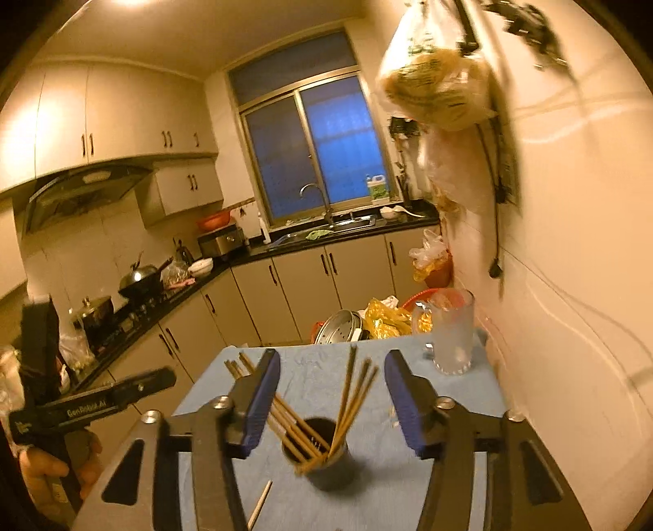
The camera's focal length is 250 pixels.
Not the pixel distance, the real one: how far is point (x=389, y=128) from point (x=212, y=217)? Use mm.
1583 millimetres.
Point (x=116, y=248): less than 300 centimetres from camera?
Yes.
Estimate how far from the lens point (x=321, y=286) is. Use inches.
64.3 inches.
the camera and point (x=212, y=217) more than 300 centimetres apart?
No.
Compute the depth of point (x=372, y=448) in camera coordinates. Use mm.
332 millimetres.
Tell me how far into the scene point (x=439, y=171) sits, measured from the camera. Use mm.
531 millimetres.
